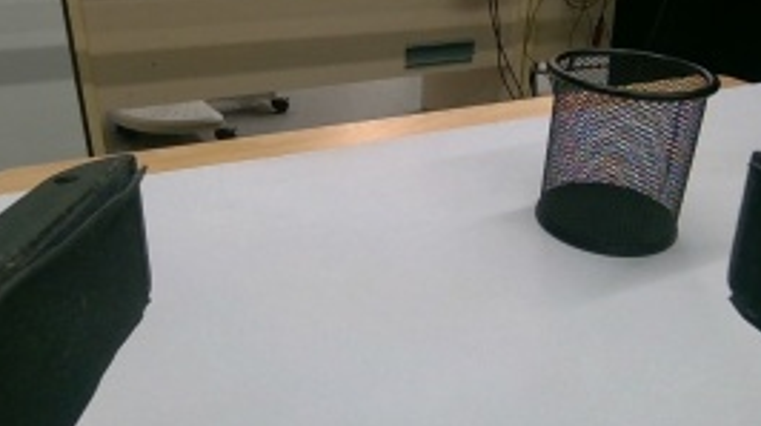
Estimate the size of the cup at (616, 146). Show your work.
True size ≈ 12.5 cm
Endpoints: (590, 250), (640, 53)
Apparent size = √((640 - 590)² + (250 - 53)²) = 203 px
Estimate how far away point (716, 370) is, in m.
0.27
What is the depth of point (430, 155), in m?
0.47
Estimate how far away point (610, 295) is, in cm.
31.5
